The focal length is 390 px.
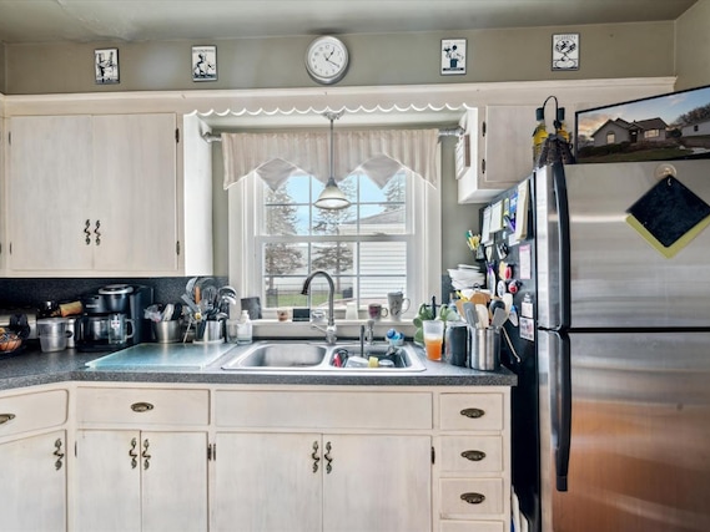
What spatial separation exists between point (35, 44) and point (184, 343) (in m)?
1.73

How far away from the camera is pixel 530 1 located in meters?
1.71

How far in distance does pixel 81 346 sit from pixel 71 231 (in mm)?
590

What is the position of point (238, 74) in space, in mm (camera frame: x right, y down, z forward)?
(-579, -957, 1930)

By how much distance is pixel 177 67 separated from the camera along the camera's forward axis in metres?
1.95

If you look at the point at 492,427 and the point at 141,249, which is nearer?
the point at 492,427

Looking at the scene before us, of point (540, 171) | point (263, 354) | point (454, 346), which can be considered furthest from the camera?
point (263, 354)

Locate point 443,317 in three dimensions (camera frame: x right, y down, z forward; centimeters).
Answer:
(44, 26, 196)

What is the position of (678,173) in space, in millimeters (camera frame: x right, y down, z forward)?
(1033, -296, 1271)

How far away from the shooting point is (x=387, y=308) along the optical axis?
2.35 metres

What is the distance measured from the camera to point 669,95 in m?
1.46

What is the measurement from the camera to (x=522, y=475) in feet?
5.31

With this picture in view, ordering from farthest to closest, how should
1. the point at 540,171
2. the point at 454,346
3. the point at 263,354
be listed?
the point at 263,354, the point at 454,346, the point at 540,171

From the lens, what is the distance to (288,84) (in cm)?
192

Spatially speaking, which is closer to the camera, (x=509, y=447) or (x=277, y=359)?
(x=509, y=447)

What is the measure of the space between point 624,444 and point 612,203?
788 millimetres

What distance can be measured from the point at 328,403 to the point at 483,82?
1619 mm

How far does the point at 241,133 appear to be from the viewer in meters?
2.29

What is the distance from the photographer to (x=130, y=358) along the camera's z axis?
5.91ft

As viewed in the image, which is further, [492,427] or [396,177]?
[396,177]

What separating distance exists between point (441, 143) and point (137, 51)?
5.54 feet

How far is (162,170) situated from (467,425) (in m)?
1.84

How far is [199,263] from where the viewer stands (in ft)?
7.05
